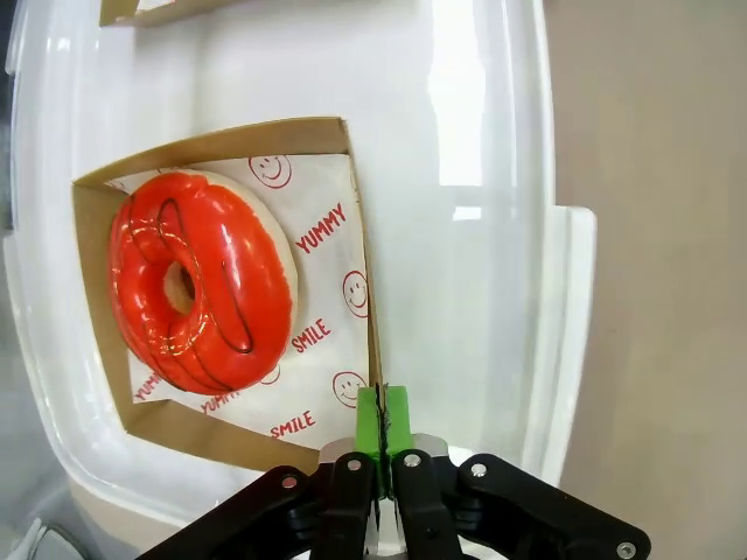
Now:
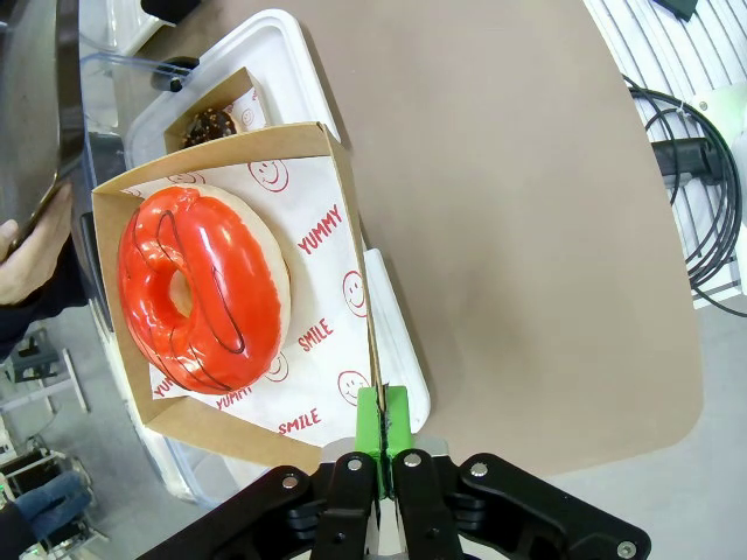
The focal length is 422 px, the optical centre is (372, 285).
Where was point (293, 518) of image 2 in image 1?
on the gripper
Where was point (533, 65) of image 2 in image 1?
out of view
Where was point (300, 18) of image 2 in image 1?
out of view
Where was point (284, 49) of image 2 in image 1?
out of view
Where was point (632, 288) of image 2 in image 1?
out of view
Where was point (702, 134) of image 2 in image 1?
out of view
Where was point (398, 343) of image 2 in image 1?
[550, 423]
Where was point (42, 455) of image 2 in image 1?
out of view
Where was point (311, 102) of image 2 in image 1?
out of view
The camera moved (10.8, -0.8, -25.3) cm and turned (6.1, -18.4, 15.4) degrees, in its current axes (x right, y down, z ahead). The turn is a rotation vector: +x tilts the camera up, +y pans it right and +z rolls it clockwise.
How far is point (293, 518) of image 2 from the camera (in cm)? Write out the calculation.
Same point in image 1: it moves with the camera, so can't triangulate
Estimated depth ≈ 9.0 cm
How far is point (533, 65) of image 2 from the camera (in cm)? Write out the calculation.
Same point in image 1: out of view, so can't triangulate
Estimated depth ≈ 30.1 cm
